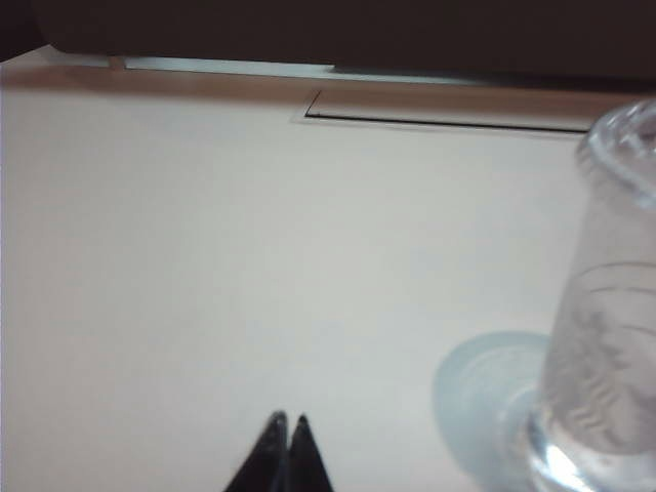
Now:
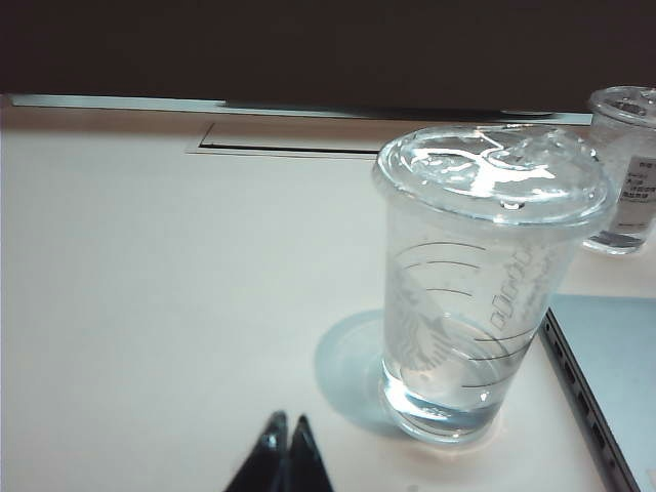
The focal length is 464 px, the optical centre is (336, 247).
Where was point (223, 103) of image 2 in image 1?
[332, 67]
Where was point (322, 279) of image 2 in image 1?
[440, 282]
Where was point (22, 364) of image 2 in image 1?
[106, 353]
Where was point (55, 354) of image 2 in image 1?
[142, 345]
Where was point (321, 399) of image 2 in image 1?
[441, 446]
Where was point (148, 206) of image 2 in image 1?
[247, 180]
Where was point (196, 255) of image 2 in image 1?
[295, 241]
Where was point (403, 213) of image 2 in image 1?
[632, 235]
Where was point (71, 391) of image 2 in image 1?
[154, 393]
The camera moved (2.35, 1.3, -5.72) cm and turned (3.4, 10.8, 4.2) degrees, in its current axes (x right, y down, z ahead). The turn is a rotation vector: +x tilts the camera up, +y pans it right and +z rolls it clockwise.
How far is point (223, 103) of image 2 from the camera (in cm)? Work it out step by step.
In image 1: (332, 67)
Lens distortion: small
Without the rotation = (332, 67) rotated by (-3.4, -10.8, -4.2) degrees = (232, 98)
Parallax in x = 232 - 223 = 9 px, too small to triangulate
Depth by eye ≈ 69.5 cm
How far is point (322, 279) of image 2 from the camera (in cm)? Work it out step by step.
In image 1: (440, 282)
Lens distortion: small
Without the rotation = (440, 282) rotated by (-3.4, -10.8, -4.2) degrees = (354, 304)
Parallax in x = 354 - 322 = 32 px
Pixels from centre = 354 - 336 = 18 px
Depth = (focal length · move right - pixels from centre · move ahead) / parallax = (464 · 2.35 - 18 · (-5.72)) / 32 = (1090.4 - (-102.96)) / 32 = 1193.36 / 32 = 37.3 cm
